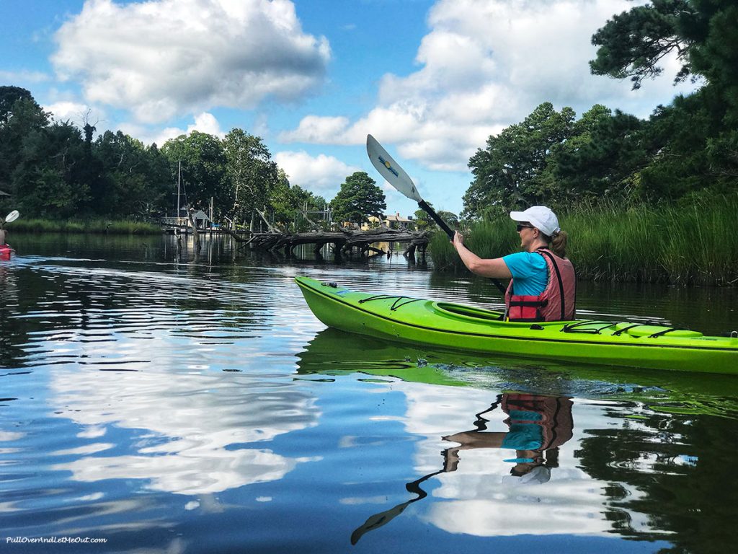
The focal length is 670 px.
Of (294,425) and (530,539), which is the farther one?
(294,425)

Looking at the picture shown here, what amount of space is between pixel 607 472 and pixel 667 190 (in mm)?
13005

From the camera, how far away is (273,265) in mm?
20359

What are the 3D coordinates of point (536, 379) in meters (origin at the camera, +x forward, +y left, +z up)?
(4.72, -1.17, -0.72)

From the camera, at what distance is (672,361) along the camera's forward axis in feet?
16.4

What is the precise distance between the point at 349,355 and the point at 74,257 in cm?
1561

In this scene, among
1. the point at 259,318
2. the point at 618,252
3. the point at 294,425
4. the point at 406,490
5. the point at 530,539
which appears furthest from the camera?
the point at 618,252

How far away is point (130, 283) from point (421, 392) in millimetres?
9073

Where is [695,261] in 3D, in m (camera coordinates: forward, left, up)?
(12.16, -5.89, 0.28)

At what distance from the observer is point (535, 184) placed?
44.1 meters

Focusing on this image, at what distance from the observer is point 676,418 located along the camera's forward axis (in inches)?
146

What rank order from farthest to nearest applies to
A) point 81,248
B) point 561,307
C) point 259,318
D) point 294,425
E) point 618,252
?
point 81,248, point 618,252, point 259,318, point 561,307, point 294,425

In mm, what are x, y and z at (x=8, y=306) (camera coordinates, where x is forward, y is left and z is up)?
(8031, 4301, -357)

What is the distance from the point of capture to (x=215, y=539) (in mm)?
2088

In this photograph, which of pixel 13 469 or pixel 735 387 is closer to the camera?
pixel 13 469

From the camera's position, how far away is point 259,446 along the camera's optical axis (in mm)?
3020

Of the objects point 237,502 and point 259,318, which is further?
point 259,318

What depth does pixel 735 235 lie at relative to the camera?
1119 cm

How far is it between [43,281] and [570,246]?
33.5 feet

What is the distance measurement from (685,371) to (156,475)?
13.0 ft

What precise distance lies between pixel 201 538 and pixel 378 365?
330 cm

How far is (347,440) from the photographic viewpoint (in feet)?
10.3

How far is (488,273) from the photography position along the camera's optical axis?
530cm
